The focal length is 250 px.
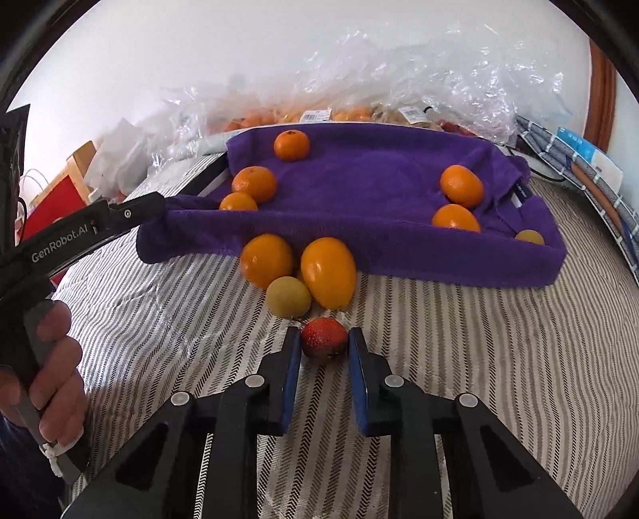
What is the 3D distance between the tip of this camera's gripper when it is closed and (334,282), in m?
0.031

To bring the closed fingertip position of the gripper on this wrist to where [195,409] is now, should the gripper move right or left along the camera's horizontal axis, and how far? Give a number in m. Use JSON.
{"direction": "left", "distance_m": 0.044}

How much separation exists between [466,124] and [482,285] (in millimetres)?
260

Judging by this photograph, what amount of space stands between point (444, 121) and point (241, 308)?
372mm

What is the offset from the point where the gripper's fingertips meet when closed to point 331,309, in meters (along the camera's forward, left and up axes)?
(0.011, -0.003, 0.015)

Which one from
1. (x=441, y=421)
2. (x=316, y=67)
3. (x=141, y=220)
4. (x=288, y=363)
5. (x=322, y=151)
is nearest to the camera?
(x=441, y=421)

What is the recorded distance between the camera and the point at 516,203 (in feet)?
0.581

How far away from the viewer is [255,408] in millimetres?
69

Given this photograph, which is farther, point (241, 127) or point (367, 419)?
point (241, 127)

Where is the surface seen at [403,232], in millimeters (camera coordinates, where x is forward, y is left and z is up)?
(134, -45, 22)

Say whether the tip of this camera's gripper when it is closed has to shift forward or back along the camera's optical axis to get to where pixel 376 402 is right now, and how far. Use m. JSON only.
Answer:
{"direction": "back", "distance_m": 0.057}

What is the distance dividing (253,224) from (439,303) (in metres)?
0.131

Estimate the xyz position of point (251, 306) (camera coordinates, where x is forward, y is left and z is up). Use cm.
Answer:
(15.3, 4.7, -2.3)

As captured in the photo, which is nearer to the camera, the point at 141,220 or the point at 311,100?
the point at 141,220

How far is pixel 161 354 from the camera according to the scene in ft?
0.431

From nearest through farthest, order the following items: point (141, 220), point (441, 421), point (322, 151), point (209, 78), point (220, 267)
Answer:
point (441, 421)
point (141, 220)
point (220, 267)
point (322, 151)
point (209, 78)

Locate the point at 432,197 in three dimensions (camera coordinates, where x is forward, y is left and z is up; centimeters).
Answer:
(19.9, -9.7, 6.6)

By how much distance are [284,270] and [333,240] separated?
1.34 inches

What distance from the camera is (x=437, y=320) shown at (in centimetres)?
13.3

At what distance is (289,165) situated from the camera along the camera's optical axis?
0.269 m

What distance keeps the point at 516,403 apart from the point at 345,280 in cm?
12.5

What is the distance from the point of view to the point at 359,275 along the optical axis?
0.160 metres

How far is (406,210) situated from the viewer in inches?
7.63

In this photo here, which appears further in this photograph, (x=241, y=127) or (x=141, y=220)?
(x=241, y=127)

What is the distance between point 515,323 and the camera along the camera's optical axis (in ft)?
0.395

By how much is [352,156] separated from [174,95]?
28.5 centimetres

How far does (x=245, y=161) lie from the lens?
10.46 inches
